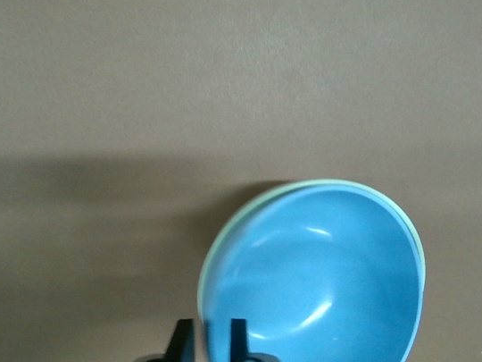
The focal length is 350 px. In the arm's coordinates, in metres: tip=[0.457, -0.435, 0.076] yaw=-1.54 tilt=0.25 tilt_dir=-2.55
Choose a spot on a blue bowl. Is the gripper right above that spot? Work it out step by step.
Blue bowl: pixel (317, 262)
Spot straight below the gripper: (210, 327)
Offset right in the picture ≈ 0.072 m
Offset up in the picture ≈ 0.009 m
Picture right, in the arm's axes = (cos(yaw), sin(yaw)) = (cos(-1.54), sin(-1.54)) = (0.031, -1.000)
Picture up, in the arm's axes = (-sin(yaw), cos(yaw)) = (1.000, 0.031)
Move = offset right · picture right + offset up · picture up = 0.072 · (0.031, -1.000) + 0.009 · (1.000, 0.031) = (0.011, -0.072) m
New position = tip + move = (0.457, -0.435) + (0.011, -0.072) = (0.468, -0.507) m
Length of the move = √(0.011² + (-0.072)²) = 0.073 m
Lined up (within 0.02 m)? 0.073 ≥ 0.02, so no
